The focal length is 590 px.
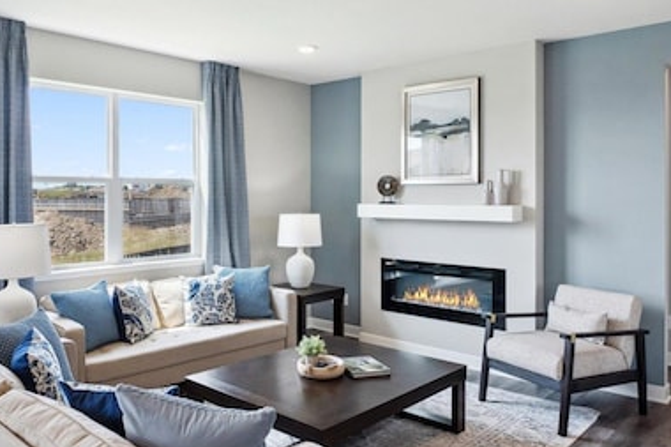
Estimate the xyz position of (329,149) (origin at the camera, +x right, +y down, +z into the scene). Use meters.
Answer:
(-0.08, -0.78, 6.07)

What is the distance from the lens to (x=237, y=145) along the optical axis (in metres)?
5.22

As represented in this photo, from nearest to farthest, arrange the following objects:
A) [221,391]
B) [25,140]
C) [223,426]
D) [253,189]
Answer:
[223,426] < [221,391] < [25,140] < [253,189]

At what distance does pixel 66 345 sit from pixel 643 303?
12.4ft

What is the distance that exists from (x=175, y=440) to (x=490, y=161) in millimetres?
3742

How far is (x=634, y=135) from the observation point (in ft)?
14.1

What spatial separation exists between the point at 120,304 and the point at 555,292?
3.25 metres

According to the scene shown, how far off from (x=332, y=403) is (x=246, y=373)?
64cm

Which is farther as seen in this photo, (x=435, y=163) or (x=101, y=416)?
(x=435, y=163)

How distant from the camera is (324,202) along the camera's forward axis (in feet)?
20.1

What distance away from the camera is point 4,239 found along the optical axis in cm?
309

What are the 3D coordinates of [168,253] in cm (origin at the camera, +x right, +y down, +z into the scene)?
(-143, 25, 489)

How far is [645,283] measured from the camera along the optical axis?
14.2ft

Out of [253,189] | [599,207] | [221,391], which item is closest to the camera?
[221,391]

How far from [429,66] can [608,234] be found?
6.38ft

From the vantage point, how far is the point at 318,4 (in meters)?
3.50

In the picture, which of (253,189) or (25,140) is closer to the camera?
(25,140)

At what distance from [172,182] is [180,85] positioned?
0.84m

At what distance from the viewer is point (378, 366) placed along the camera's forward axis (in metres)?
3.38

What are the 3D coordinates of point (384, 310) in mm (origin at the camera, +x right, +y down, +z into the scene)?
(428, 788, 5510)

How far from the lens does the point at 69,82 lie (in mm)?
4080

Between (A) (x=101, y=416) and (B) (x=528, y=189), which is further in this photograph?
(B) (x=528, y=189)

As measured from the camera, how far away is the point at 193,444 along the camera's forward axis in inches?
64.6
